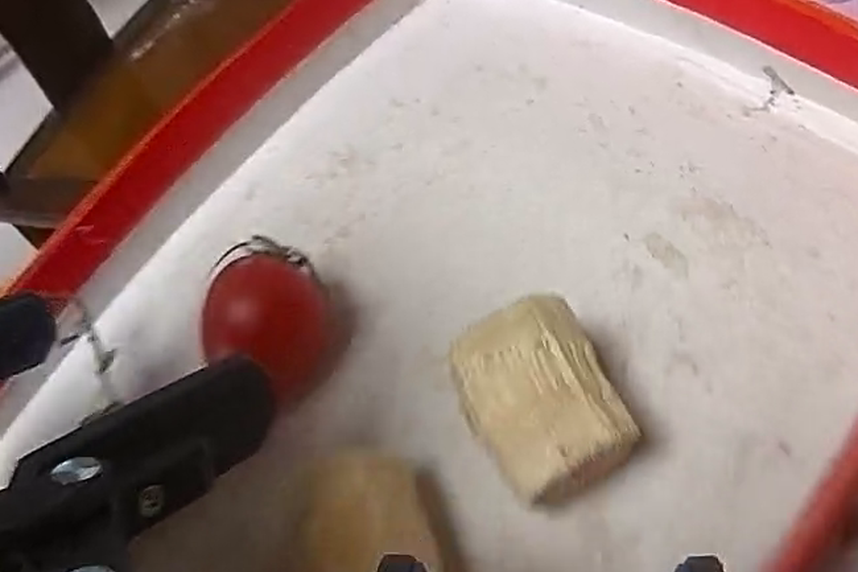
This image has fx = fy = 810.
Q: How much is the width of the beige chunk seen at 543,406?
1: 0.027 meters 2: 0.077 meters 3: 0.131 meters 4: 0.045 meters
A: 1
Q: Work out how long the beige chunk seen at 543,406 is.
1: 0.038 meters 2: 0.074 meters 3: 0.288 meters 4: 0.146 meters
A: 1
